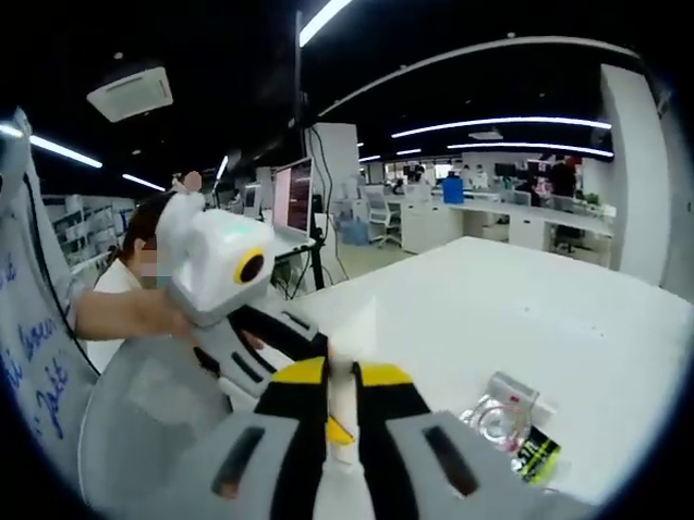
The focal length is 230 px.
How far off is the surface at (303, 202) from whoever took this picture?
63.1 centimetres

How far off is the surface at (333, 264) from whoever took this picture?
229.0 centimetres

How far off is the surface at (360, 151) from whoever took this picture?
506.7 centimetres

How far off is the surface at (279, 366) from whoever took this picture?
35.6 centimetres

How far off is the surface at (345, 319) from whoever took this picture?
48.7 centimetres

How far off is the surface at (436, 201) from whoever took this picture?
273.2 centimetres

